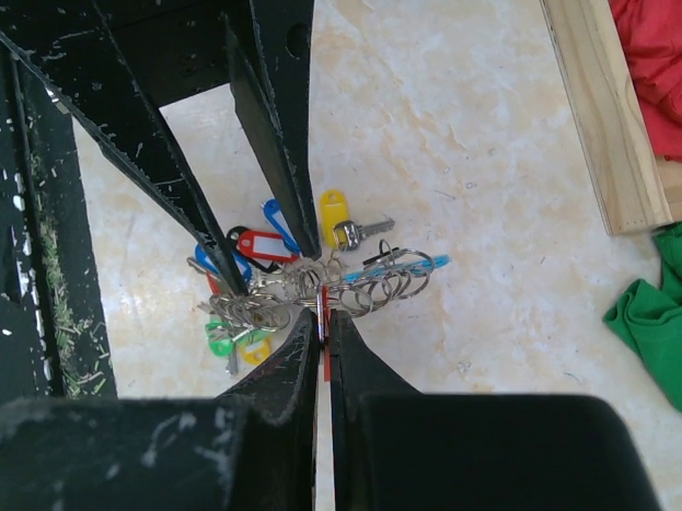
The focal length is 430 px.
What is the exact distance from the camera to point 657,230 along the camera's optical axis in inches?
15.48

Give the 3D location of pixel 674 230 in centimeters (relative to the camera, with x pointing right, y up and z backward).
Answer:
(29.5, 2.2, -37.5)

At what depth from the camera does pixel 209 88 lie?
168mm

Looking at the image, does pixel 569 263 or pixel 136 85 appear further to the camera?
pixel 569 263

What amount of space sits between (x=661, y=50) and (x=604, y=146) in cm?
8.1

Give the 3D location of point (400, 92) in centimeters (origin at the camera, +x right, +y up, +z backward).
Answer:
(5.1, 14.2, -37.3)

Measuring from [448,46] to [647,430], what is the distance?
38.2cm

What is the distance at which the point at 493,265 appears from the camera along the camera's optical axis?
36.6cm

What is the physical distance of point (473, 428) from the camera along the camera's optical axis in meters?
0.032

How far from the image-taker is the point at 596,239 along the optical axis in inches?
15.11

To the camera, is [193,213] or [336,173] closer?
[193,213]

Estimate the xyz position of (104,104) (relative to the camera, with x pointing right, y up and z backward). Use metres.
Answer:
(-0.058, 0.037, -0.105)

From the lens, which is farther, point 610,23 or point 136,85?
point 610,23

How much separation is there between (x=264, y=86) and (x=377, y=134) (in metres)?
0.254

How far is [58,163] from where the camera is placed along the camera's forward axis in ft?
1.109

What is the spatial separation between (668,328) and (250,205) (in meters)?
0.356

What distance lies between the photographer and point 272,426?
4.0 centimetres

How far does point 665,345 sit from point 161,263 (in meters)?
0.414

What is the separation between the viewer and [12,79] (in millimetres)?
333

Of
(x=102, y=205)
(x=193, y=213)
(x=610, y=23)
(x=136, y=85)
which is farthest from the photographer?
(x=610, y=23)

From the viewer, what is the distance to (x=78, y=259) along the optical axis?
1.086 ft

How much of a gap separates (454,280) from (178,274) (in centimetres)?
22.2

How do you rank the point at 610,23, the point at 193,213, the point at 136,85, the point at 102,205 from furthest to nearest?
the point at 610,23 > the point at 102,205 > the point at 193,213 > the point at 136,85
